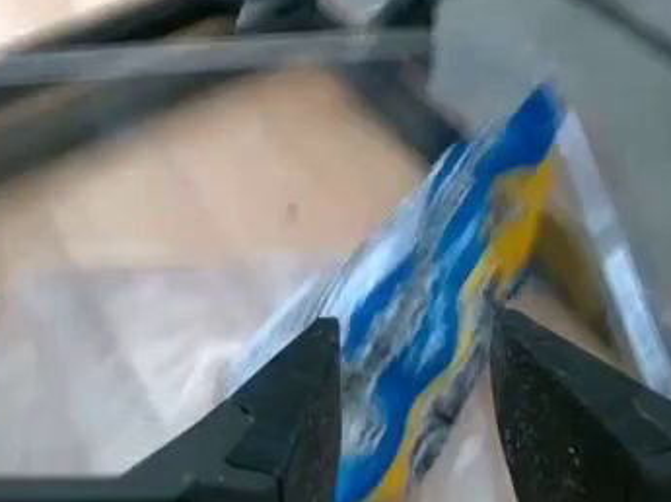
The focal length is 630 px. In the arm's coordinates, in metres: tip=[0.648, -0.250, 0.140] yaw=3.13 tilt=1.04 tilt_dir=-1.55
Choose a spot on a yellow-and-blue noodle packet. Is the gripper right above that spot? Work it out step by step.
Yellow-and-blue noodle packet: pixel (413, 292)
Spot straight below the gripper: (405, 471)
Error right in the picture ~ 0.004 m
Error up in the picture ~ 0.042 m
Picture right, in the arm's axes = (cos(yaw), sin(yaw)) = (cos(3.13), sin(3.13)) = (-1.000, 0.012)
Picture up, in the arm's axes = (-sin(yaw), cos(yaw)) = (-0.012, -1.000)
Move = error right * picture right + error up * picture up = 0.004 * (-1.000, 0.012) + 0.042 * (-0.012, -1.000) = (-0.005, -0.042) m
New position = tip + move = (0.648, -0.250) + (-0.005, -0.042) = (0.643, -0.292) m
Length of the move = sqrt((-0.005)**2 + (-0.042)**2) = 0.042 m
Lined up (within 0.02 m)? 0.042 >= 0.02, so no
